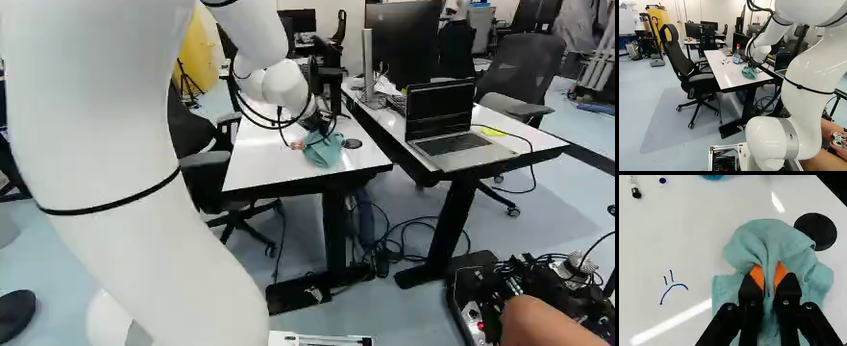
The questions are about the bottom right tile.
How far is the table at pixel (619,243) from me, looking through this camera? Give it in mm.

Close to 387 millimetres.

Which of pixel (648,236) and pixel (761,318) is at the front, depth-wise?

Pixel (761,318) is closest.

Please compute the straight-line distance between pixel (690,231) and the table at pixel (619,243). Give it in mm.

About 160 millimetres.

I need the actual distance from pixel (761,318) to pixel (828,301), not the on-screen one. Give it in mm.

Around 173 millimetres.

